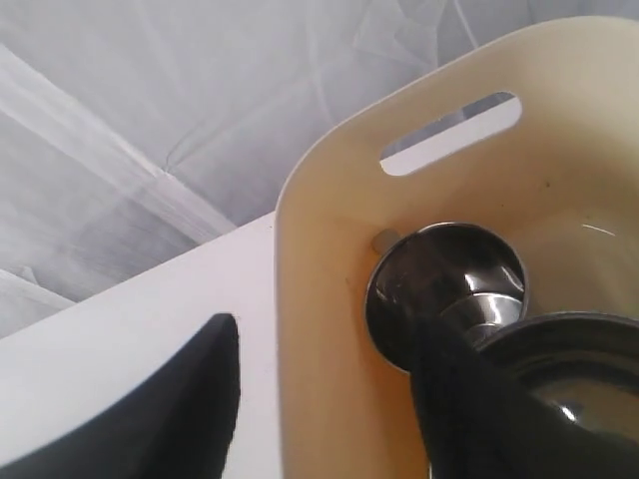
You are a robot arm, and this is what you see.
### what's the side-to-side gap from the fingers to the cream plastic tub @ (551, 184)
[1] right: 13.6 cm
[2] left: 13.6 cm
[1] right: 13.6 cm

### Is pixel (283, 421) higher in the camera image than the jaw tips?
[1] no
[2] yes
[1] no

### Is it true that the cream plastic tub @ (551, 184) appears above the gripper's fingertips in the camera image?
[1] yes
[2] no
[1] yes

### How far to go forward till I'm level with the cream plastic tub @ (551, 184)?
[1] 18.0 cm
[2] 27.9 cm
[1] 18.0 cm

